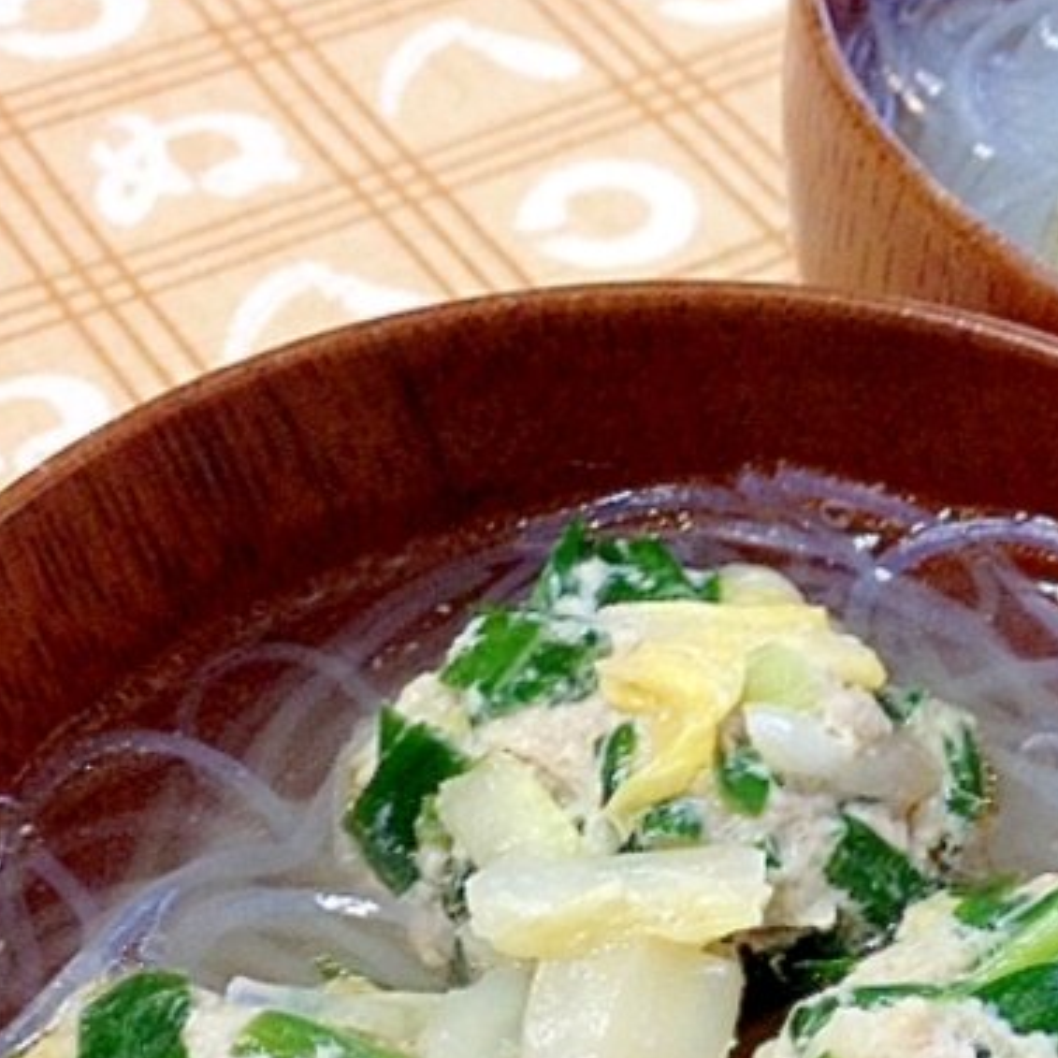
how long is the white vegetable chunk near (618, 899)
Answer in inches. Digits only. 0.8
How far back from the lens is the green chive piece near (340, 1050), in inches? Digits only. 10.1
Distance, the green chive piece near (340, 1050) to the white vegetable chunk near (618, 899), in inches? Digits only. 0.9
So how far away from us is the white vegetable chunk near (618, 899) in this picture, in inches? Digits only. 10.4
